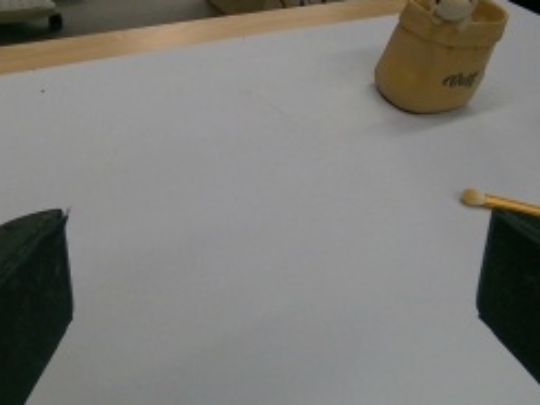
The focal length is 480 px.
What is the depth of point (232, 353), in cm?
22.2
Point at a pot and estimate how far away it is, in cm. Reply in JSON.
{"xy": [439, 56], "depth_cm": 35.7}
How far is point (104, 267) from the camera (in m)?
0.25
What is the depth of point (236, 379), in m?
0.21
